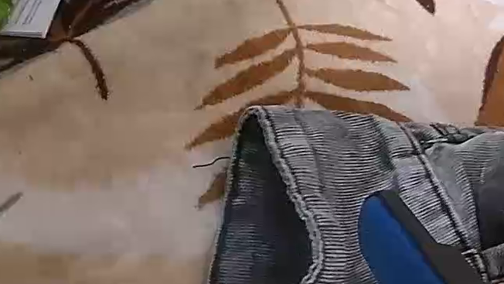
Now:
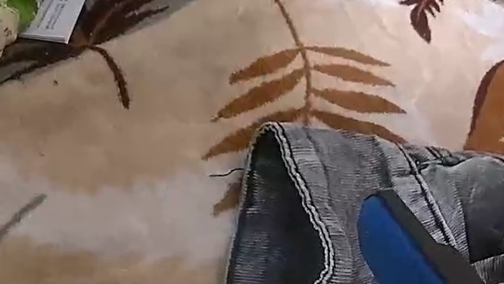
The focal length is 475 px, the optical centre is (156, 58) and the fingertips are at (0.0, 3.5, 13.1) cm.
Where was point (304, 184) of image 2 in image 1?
[290, 171]
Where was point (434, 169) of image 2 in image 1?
[439, 148]
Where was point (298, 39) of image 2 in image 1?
[289, 19]
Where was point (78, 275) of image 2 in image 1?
[55, 275]
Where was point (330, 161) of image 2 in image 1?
[321, 145]
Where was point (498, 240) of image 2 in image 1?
out of view
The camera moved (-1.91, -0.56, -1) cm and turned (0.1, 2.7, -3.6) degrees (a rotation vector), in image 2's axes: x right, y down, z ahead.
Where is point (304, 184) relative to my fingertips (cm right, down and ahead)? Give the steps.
Same point in image 1: (290, 171)
Lens distortion: too large to triangulate
Depth by eye ≈ 16.6 cm
Right of the camera ≈ 5.5 cm
Down from the camera ≈ 4.7 cm
Offset = (right, down, depth) - fingertips = (5.5, 4.7, 16.6) - (0.0, 3.5, 13.1) = (5.5, 1.2, 3.5) cm
Between the fingers? no
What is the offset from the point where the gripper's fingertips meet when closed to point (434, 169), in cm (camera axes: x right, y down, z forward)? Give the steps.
Same point in image 1: (439, 148)
Lens distortion: too large to triangulate
Depth by eye ≈ 17.7 cm
Right of the camera ≈ 12.1 cm
Down from the camera ≈ 4.9 cm
Offset = (right, down, depth) - fingertips = (12.1, 4.9, 17.7) - (0.0, 3.5, 13.1) = (12.1, 1.4, 4.6) cm
Between the fingers? no
